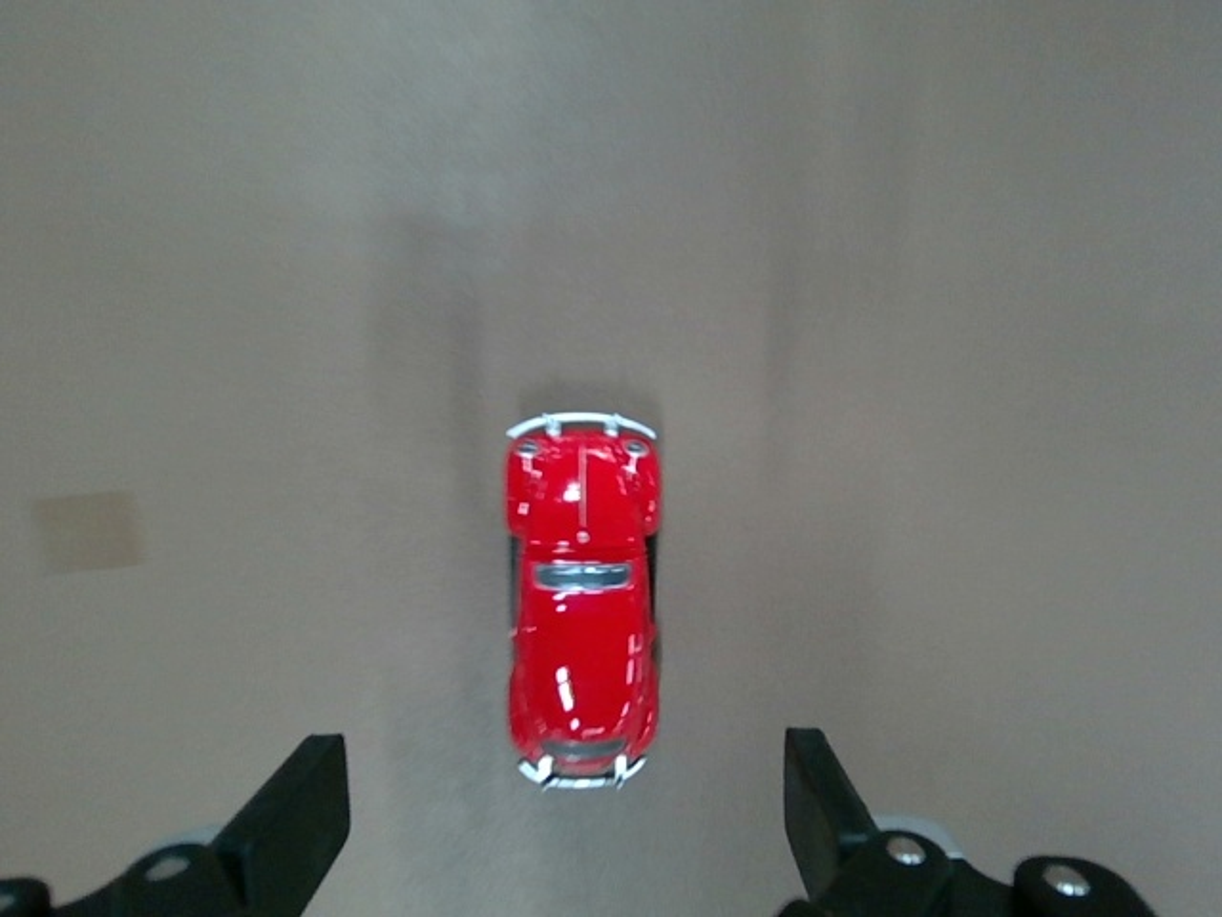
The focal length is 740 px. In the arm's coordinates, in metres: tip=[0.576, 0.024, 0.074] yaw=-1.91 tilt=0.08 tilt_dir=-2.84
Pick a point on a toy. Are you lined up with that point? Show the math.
Toy: at (583, 604)
Where the gripper would land: (572, 683)
Gap right in the image ≈ 0.004 m
Gap up in the image ≈ 0.022 m
Image right, in the arm's axes = (cos(yaw), sin(yaw)) = (cos(-1.91), sin(-1.91)) = (-0.333, -0.943)
Image up, in the arm's axes = (-sin(yaw), cos(yaw)) = (0.943, -0.333)
Move = gap right × image right + gap up × image up = 0.004 × (-0.333, -0.943) + 0.022 × (0.943, -0.333) = (0.019, -0.011) m
Goal = tip + move = (0.576, 0.024) + (0.019, -0.011) = (0.595, 0.013) m
Distance to move = √(0.019² + (-0.011)²) = 0.022 m
Lined up (within 0.02 m)? 0.022 ≥ 0.02, so no
